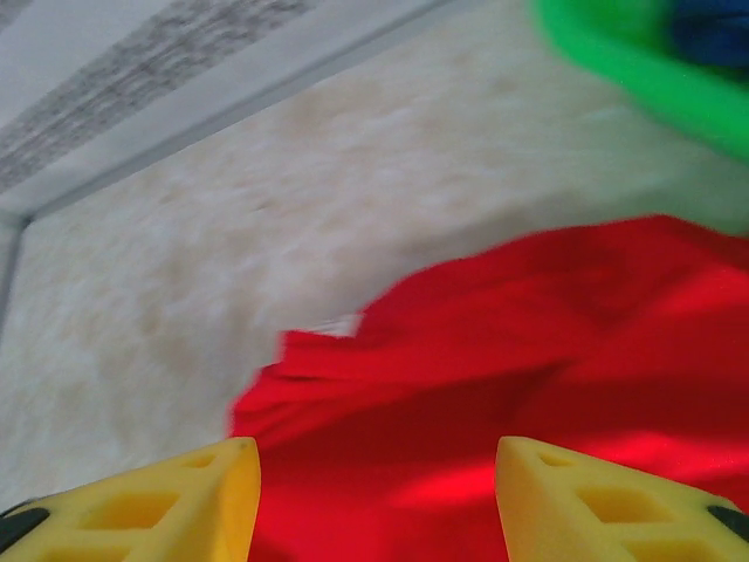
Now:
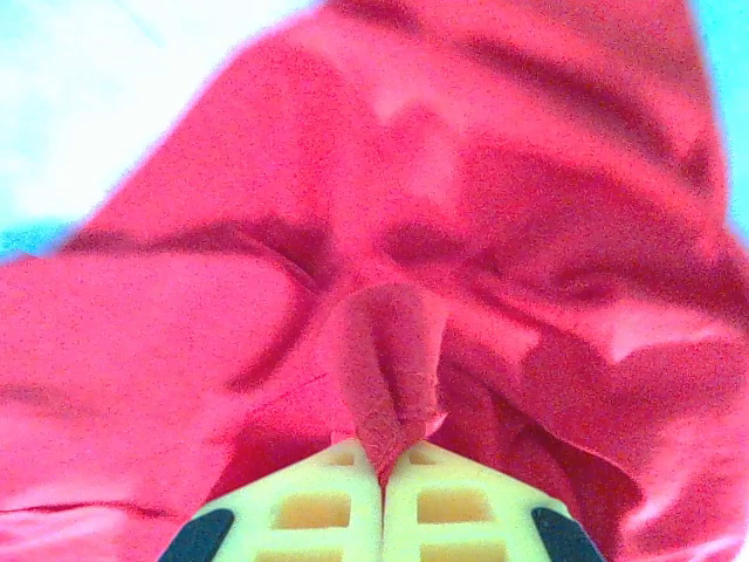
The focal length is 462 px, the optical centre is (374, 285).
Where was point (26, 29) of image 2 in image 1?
[184, 200]
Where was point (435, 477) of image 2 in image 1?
on the gripper
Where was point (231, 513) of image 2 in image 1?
on the gripper
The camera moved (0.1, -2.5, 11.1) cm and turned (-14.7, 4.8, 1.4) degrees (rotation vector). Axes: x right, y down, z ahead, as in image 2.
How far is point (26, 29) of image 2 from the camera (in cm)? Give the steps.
In image 1: (184, 200)
Lens distortion: small
Corrected for the turn = (184, 200) rotated by (14.7, -4.8, -1.4) degrees = (114, 68)
Disparity in x = 114 − 26 = 88 px
Pixels from centre = 114 − 374 = -260 px
Depth = (focal length × move right − pixels from centre × move ahead) / disparity = (462 × 0.1 − (-260) × 11.1) / 88 = (46.2 − (-2886)) / 88 = 2932.2 / 88 = 33.3 cm
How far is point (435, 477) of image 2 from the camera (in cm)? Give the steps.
In image 1: it moves with the camera, so can't triangulate
Depth by eye ≈ 7.3 cm
